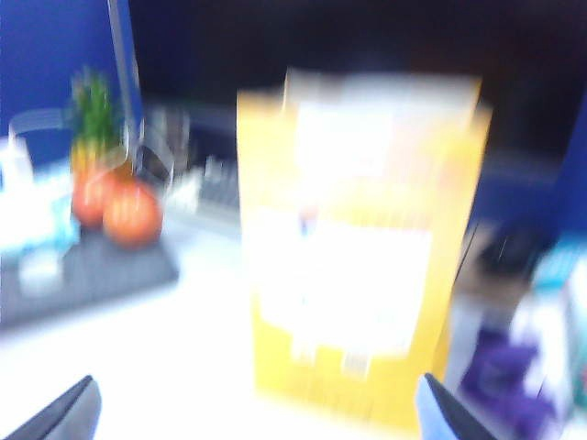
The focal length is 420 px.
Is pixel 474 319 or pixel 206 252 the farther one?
pixel 206 252

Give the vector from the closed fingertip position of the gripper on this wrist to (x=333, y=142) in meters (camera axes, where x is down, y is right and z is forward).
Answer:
(-0.080, 0.028, 0.139)

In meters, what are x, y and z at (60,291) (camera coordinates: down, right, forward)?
(0.086, -0.281, 0.496)

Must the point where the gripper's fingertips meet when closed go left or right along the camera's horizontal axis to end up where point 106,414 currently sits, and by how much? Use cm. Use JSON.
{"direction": "left", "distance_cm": 16.2}

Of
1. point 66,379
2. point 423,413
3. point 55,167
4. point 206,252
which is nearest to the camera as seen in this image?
point 423,413

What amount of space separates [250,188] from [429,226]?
0.117m

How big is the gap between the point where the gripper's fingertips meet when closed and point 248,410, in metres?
0.320

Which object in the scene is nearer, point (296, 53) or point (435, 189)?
point (435, 189)

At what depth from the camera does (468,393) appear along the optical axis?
0.384 meters

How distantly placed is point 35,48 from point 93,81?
0.152 m

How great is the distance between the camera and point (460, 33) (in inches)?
17.50

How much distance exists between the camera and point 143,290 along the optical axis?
518mm

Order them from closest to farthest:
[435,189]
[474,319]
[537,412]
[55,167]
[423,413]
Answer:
[423,413], [435,189], [537,412], [474,319], [55,167]

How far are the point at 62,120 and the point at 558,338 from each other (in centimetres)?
85.7

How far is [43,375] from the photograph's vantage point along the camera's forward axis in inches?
16.14

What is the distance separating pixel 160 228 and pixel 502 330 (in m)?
0.445

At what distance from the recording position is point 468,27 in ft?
1.444

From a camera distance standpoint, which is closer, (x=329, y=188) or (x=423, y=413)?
(x=423, y=413)

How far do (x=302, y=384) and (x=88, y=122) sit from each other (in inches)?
22.31

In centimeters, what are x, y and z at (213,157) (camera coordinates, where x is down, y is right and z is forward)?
(-12.0, -16.7, 81.6)

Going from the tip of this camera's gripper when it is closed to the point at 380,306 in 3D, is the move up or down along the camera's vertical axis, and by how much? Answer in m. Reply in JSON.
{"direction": "down", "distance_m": 0.023}

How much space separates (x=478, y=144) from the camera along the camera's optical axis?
0.222 meters

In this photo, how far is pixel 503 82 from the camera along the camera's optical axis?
0.448 metres

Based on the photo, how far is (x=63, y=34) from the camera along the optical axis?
2.489 feet

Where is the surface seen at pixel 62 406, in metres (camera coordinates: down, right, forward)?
(0.038, -0.047, 0.084)

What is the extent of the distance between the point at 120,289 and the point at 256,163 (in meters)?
0.325

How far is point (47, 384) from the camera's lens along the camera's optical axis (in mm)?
401
